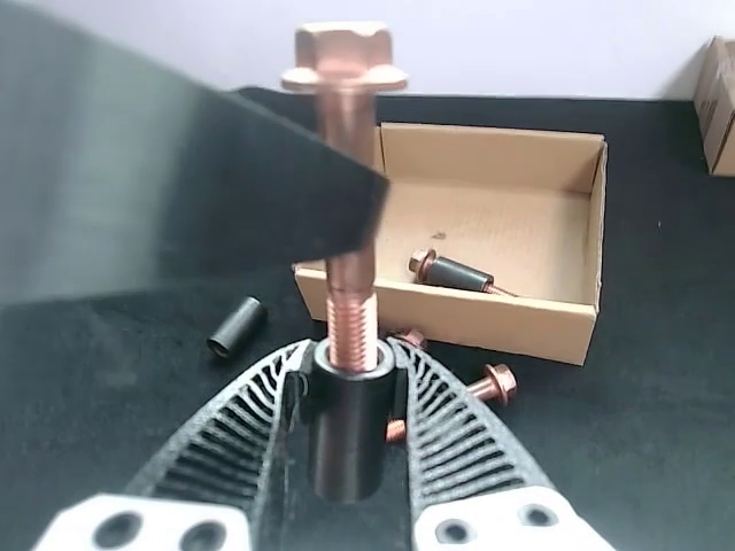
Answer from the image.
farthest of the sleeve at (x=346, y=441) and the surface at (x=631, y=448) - The surface at (x=631, y=448)
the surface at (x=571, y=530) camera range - 75 millimeters
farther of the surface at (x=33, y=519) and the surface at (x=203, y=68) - The surface at (x=203, y=68)
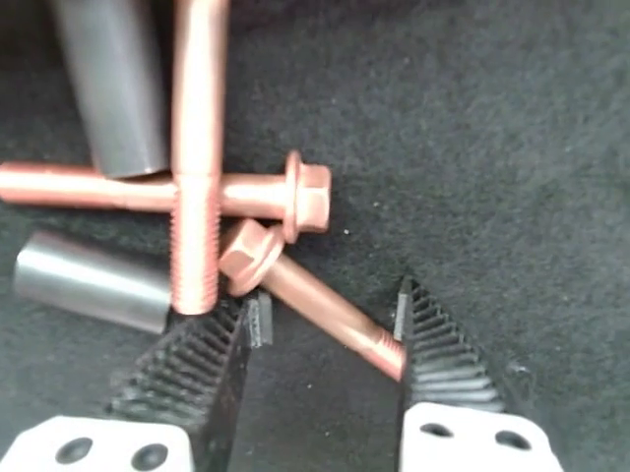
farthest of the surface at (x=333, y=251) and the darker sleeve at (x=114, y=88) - The surface at (x=333, y=251)
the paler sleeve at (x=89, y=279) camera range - 117 millimeters
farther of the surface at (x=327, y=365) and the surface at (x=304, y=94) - The surface at (x=327, y=365)
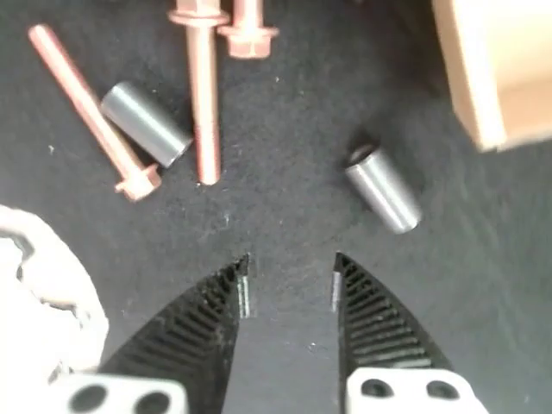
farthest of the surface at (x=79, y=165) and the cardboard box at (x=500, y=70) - The surface at (x=79, y=165)
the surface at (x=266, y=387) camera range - 251 millimeters
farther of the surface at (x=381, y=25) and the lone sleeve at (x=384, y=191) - The lone sleeve at (x=384, y=191)
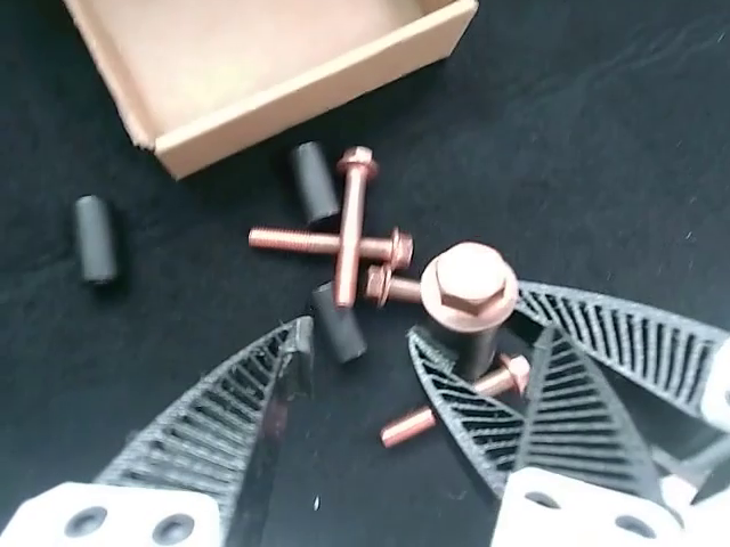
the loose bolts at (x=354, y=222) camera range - 220 millimeters
